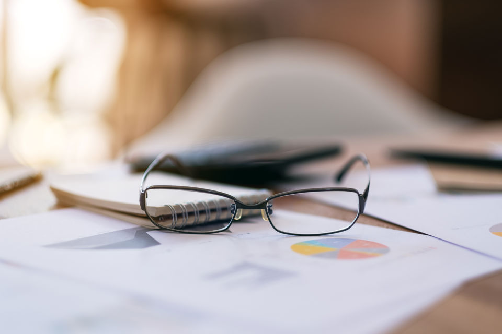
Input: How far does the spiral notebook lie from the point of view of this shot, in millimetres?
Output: 416 millimetres.
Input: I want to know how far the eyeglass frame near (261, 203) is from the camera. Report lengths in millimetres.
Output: 387 millimetres.
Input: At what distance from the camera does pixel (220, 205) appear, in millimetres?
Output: 388 millimetres.
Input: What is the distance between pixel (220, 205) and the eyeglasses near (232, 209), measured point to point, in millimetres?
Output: 7 millimetres.
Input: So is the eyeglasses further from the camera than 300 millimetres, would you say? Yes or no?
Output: Yes.
